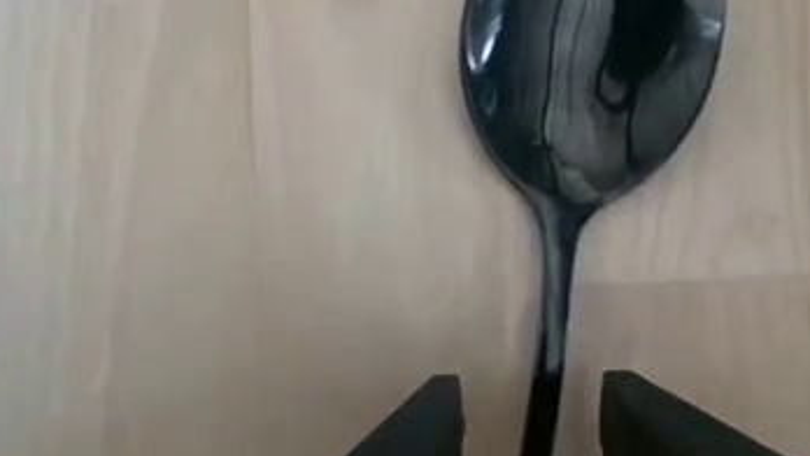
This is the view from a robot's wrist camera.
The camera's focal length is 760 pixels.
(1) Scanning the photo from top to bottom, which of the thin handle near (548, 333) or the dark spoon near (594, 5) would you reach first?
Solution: the dark spoon
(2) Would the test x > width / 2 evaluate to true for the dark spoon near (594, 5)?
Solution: yes
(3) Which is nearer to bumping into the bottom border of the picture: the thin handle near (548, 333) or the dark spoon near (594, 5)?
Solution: the thin handle
